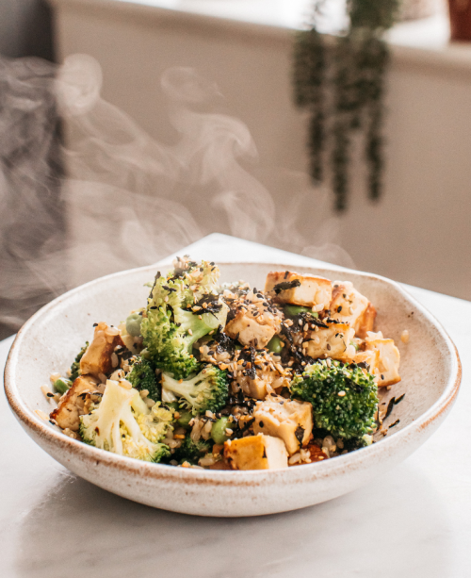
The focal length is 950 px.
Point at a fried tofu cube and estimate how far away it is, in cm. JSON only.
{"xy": [299, 289], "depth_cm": 44.2}
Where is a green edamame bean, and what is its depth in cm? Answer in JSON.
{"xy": [298, 310], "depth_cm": 44.3}
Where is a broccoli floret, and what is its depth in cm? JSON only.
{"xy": [182, 317], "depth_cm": 41.7}
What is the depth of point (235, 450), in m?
0.372
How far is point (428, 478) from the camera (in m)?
0.408
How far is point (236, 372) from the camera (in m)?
0.406
